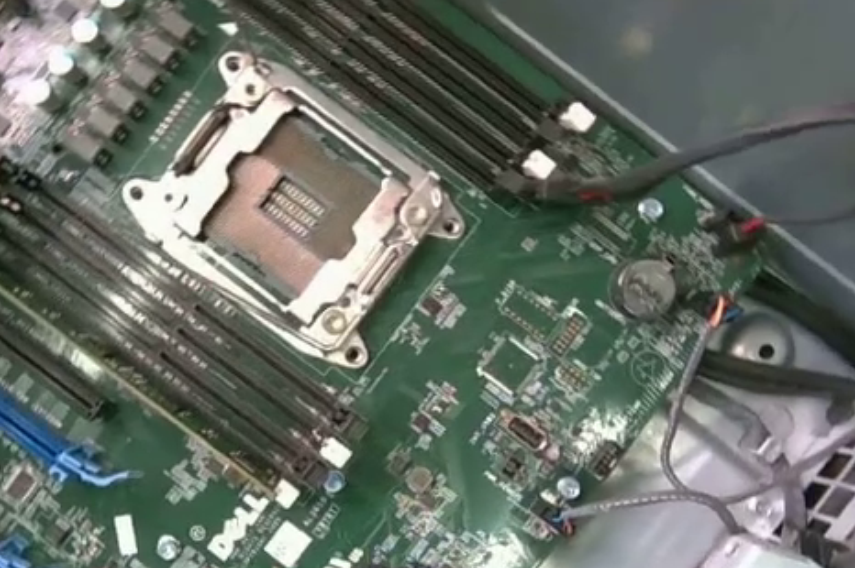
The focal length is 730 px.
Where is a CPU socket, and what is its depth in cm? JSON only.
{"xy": [288, 204], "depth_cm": 25.1}
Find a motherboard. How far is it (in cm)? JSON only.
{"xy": [182, 317], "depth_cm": 25.1}
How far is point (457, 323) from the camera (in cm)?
25.3
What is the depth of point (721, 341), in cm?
26.8
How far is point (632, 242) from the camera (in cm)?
25.3
